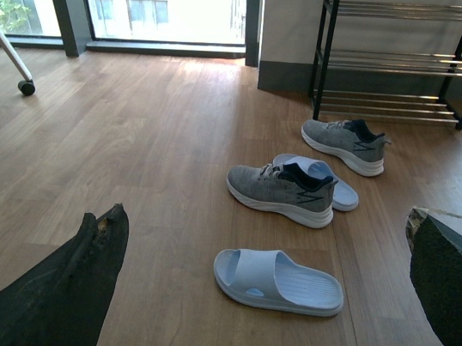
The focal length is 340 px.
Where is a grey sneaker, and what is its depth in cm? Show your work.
Pixel: (349, 140)
Opposite edges: (312, 119), (383, 159)
Span in the image = sqrt((383 - 312)**2 + (159 - 119)**2) = 81 px
True span ~ 22.5 cm
Depth = focal length * true span / span in the image = 340 * 22.5 / 81 = 94.4 cm
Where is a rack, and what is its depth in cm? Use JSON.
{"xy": [448, 67], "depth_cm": 113.6}
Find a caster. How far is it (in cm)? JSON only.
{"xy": [26, 88], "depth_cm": 130.7}
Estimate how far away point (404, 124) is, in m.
1.113
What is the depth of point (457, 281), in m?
0.078
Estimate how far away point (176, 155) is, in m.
0.960
